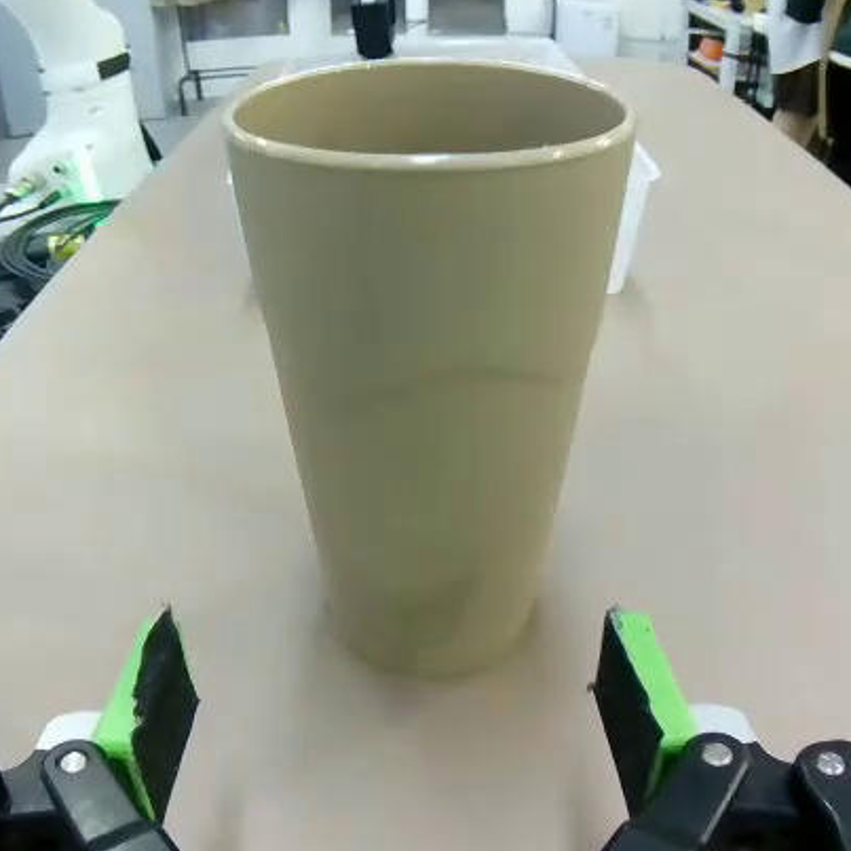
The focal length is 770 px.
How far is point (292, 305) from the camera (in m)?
0.15
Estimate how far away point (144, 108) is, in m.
3.60
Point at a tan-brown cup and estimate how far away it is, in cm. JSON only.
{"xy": [429, 203], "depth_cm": 12.2}
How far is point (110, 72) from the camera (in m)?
0.80
